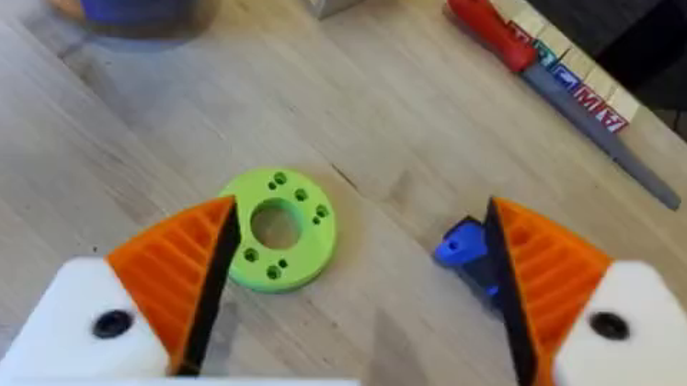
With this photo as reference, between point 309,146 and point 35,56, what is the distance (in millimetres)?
209

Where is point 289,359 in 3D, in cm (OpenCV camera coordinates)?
(-3.6, 11.1, 35.2)

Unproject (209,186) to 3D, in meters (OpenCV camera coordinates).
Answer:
(-0.097, -0.005, 0.380)

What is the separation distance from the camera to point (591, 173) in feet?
1.628

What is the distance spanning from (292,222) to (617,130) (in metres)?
0.339

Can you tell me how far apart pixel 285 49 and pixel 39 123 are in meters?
0.195

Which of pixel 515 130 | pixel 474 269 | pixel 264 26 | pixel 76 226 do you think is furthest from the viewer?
pixel 515 130

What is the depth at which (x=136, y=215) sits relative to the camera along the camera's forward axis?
358 millimetres

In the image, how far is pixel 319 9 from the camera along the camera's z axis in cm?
45.6

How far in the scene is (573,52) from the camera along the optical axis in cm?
51.1

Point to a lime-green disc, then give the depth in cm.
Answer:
(275,226), 38.0 cm

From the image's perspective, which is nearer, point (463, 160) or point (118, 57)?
point (118, 57)

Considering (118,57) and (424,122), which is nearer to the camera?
(118,57)

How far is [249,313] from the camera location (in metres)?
0.355

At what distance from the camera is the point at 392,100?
459 mm

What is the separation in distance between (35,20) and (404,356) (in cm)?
36.7

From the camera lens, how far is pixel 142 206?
0.361m

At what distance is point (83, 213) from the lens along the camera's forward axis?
0.348m
